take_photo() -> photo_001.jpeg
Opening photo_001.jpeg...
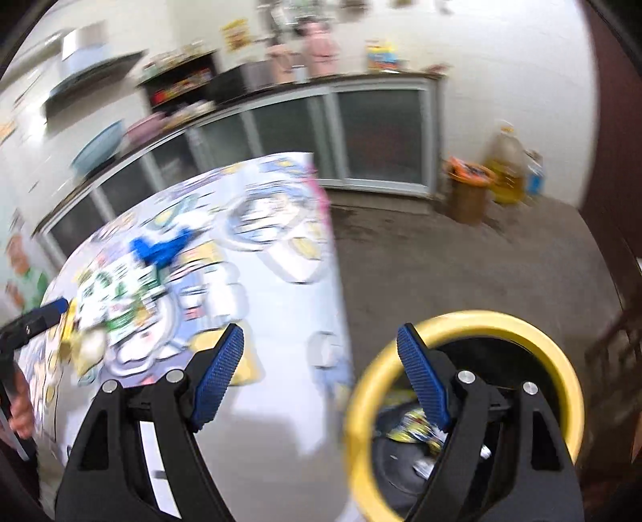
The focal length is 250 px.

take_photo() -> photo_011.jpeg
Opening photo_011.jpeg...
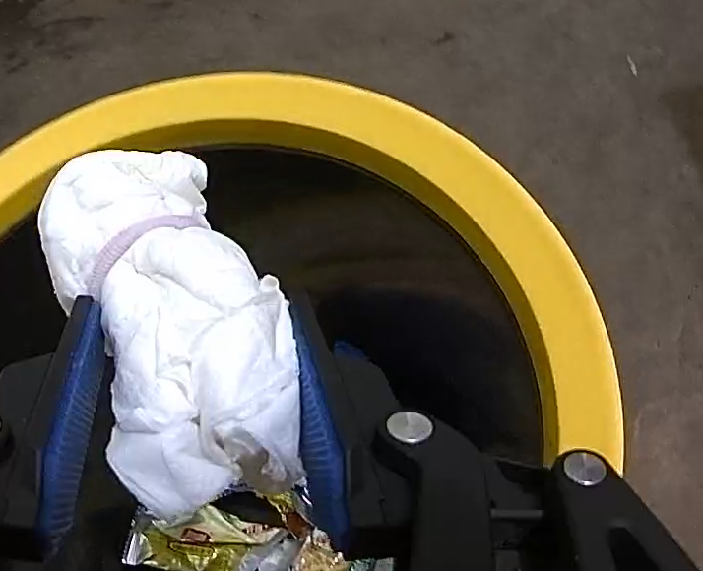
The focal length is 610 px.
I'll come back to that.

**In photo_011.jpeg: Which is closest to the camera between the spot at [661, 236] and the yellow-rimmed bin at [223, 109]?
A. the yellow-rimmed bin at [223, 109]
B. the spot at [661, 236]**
A

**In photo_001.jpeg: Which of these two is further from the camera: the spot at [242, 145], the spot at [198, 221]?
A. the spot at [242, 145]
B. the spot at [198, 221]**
A

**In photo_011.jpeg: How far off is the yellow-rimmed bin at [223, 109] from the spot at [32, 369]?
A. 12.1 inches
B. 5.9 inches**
B

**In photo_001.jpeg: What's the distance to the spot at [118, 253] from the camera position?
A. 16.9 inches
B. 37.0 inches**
A

